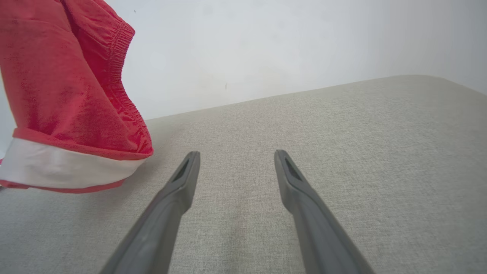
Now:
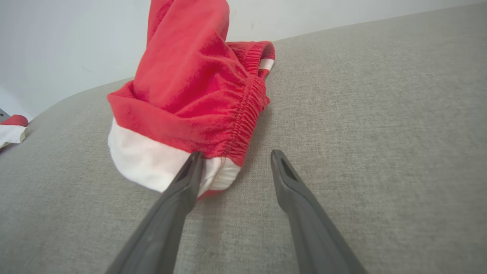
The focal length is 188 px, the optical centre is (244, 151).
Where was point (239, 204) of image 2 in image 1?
[208, 214]
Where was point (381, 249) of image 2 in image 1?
[278, 230]
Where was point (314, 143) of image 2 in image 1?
[253, 177]
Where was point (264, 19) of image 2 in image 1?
[234, 83]
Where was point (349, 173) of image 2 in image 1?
[268, 193]
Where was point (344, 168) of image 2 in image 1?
[267, 191]
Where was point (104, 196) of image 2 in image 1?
[116, 217]
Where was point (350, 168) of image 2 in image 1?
[269, 191]
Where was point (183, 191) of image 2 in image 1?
on the gripper
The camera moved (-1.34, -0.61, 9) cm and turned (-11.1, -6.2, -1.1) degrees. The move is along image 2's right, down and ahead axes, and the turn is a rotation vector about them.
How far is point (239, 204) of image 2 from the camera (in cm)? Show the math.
In image 1: (208, 214)
Lens distortion: small
Corrected for the turn = (208, 214) rotated by (11.1, 6.2, 1.1) degrees = (229, 174)
Disparity in y = 174 - 204 = -30 px
Pixels from centre = 174 - 151 = 23 px
Depth = (focal length * move down - pixels from centre * move ahead) / disparity = (188 * (-0.61) - 23 * 9) / (-30) = (-114.68 - 207) / (-30) = -321.68 / (-30) = 10.7 cm
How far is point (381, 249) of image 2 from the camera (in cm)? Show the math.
In image 1: (278, 230)
Lens distortion: small
Corrected for the turn = (278, 230) rotated by (11.1, 6.2, 1.1) degrees = (296, 192)
Disparity in x = 296 - 381 = -85 px
Pixels from centre = 296 - 244 = 52 px
Depth = (focal length * move right - pixels from centre * move ahead) / disparity = (188 * (-1.34) - 52 * 9) / (-85) = (-251.92 - 468) / (-85) = -719.92 / (-85) = 8.5 cm
